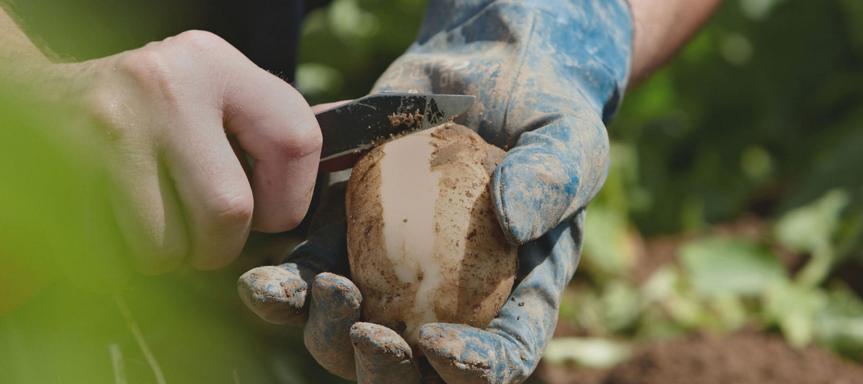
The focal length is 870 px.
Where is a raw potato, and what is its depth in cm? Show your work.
Pixel: (428, 231)
Opposite edges: (416, 349), (423, 131)
Span in the image = √((423 − 416)² + (349 − 131)²) = 218 px
True span ≈ 9.4 cm
Depth = focal length × true span / span in the image = 870 × 9.4 / 218 = 37.5 cm
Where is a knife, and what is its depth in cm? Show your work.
Pixel: (384, 118)
Opposite edges: (322, 134), (474, 97)
Span in the image = √((474 − 322)² + (134 − 97)²) = 156 px
True span ≈ 7.1 cm
Depth = focal length × true span / span in the image = 870 × 7.1 / 156 = 39.6 cm
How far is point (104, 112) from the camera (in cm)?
32.0
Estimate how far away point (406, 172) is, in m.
0.390
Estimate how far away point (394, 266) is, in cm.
37.3
